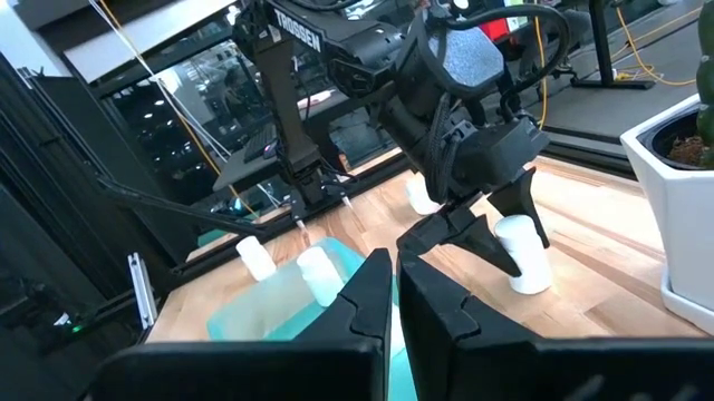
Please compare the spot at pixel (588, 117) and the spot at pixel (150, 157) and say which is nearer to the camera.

The spot at pixel (588, 117).

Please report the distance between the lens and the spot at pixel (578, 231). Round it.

0.4 m.

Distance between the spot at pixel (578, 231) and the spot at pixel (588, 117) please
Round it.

2.8 m.

